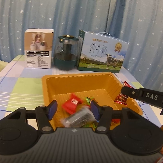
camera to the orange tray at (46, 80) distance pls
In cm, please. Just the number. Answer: 26.5
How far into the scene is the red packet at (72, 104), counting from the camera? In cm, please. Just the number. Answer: 26.2
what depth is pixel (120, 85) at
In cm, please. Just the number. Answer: 32.5
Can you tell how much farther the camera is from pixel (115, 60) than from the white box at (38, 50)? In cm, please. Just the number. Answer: 13.0
